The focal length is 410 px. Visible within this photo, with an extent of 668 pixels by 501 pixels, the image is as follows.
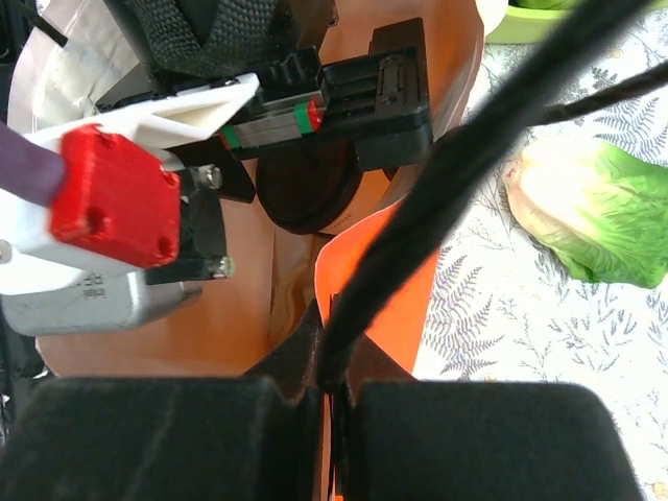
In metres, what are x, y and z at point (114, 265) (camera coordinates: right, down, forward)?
(-0.042, 0.002, 0.077)

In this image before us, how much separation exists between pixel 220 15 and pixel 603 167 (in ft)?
1.162

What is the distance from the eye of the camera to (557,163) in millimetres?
352

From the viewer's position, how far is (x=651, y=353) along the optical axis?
1.422 feet

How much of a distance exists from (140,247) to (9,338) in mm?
372

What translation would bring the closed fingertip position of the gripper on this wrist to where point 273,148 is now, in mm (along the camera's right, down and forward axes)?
(-17, -52, -24)

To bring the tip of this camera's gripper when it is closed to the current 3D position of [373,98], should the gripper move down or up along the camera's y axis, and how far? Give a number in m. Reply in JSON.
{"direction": "up", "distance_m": 0.066}

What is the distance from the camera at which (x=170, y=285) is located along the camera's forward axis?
3.57 inches

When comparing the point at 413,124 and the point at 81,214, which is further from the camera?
the point at 413,124

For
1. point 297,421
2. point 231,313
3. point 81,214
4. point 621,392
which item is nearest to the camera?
point 297,421

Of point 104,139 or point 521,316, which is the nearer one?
point 104,139

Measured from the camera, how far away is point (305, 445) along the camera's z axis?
2.10 inches

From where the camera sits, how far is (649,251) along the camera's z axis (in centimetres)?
36.5

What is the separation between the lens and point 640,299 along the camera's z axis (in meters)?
0.438

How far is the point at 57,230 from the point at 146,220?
14mm

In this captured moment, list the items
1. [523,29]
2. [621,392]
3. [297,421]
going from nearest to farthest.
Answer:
[297,421]
[523,29]
[621,392]

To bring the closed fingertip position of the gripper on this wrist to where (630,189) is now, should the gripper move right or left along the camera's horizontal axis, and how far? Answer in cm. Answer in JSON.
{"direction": "right", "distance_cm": 25.1}

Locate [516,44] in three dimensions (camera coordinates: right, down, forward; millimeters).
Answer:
(198, -230, 443)

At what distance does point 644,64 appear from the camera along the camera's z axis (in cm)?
46.8

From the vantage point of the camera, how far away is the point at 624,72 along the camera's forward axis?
46.4 cm

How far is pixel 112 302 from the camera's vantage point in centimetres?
8.4

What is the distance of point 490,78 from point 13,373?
53.6 centimetres

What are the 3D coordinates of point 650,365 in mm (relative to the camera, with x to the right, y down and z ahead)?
(337, 118, 432)

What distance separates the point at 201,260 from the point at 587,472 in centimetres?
8.1

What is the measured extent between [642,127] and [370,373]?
536mm

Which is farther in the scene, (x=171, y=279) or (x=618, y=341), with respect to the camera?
(x=618, y=341)

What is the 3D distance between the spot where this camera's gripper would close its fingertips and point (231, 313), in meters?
0.157
